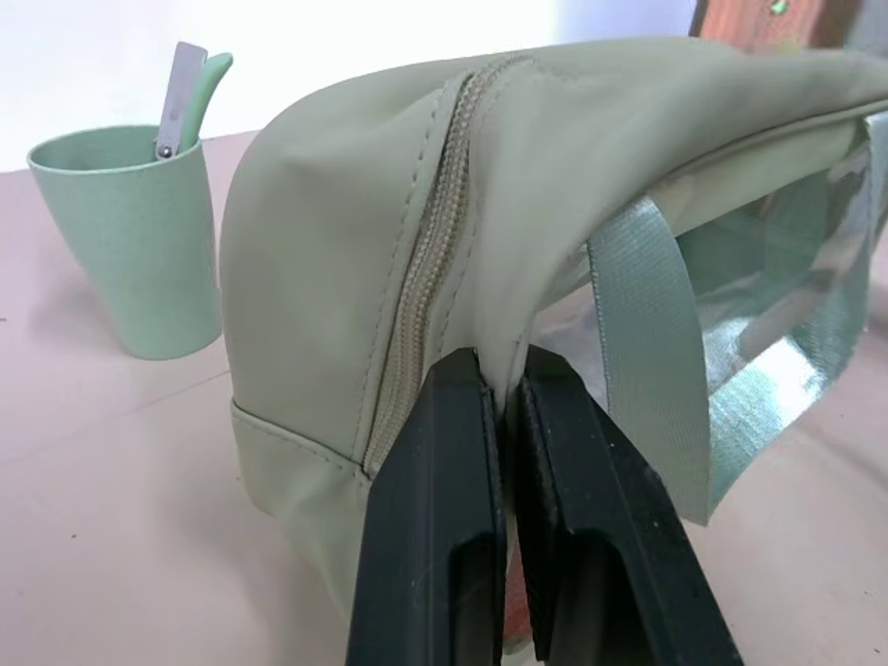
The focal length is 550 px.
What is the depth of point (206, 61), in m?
0.246
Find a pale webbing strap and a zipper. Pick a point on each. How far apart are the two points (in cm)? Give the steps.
Pale webbing strap: at (661, 403), depth ~ 10.5 cm
Zipper: at (441, 222), depth ~ 9.9 cm
Difference across the image ~ 5.4 cm
Depth difference = 10.5 - 9.9 = 0.6 cm
Total distance = sqrt(difference across the image**2 + depth difference**2) = sqrt(5.4**2 + 0.6**2) = 5.4 cm
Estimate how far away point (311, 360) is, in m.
0.124
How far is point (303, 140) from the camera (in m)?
0.115
